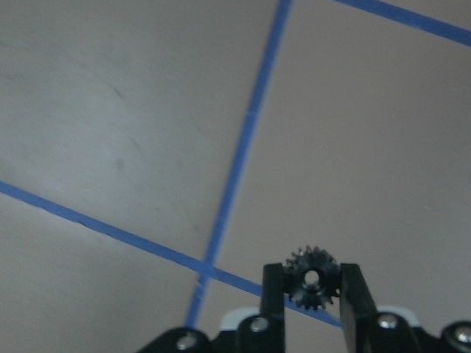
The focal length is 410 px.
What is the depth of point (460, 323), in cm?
10.9
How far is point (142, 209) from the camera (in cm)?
34.0
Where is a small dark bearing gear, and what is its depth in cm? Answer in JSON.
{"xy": [311, 273], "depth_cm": 15.3}
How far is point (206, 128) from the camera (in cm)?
32.2
